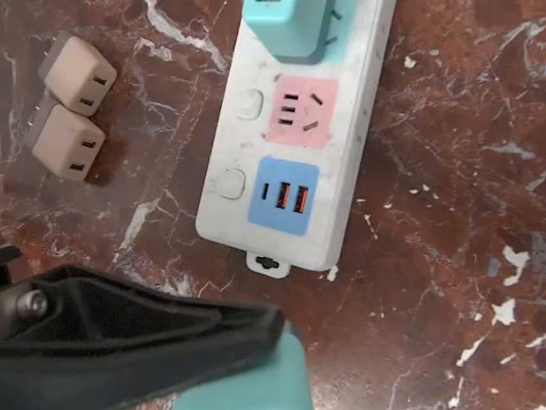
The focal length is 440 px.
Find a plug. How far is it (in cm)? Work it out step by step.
Location: (76, 71)
Edges: (47, 55), (106, 94)
Size in the image = √((106 − 47)² + (94 − 55)²) = 71 px
Physical size ≈ 5.0 cm
Distance from the camera = focal length × physical size / size in the image = 440 × 5.0 / 71 = 31.0 cm
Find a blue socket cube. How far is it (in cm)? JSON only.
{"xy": [286, 7], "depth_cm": 18.6}
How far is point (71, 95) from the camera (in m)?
0.310
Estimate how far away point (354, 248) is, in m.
0.238
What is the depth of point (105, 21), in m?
0.339
